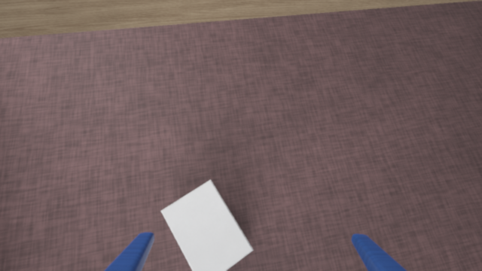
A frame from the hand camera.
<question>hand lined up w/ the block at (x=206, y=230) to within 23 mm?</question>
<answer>No</answer>
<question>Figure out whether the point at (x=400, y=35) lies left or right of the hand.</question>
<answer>Right</answer>
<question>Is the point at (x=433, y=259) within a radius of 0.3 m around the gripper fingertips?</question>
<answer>Yes</answer>
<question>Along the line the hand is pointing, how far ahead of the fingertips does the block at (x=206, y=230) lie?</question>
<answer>3.8 cm</answer>
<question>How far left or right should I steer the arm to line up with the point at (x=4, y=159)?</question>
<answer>Left by 21.4 cm</answer>
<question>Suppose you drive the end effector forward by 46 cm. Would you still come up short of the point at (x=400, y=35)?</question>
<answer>No</answer>
